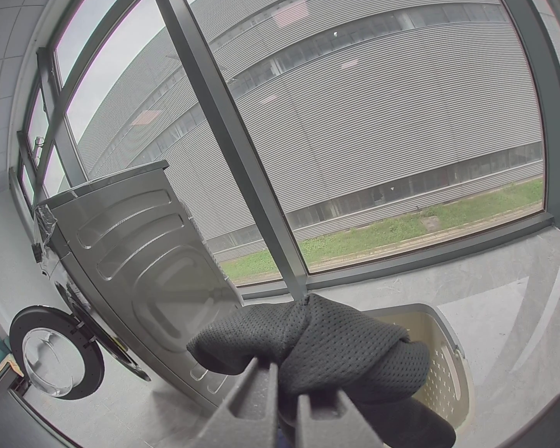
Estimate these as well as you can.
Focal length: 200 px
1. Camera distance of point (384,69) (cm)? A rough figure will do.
61 cm.
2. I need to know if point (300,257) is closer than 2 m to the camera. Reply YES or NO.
YES.
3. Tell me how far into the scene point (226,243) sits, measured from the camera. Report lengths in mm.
1132 mm.
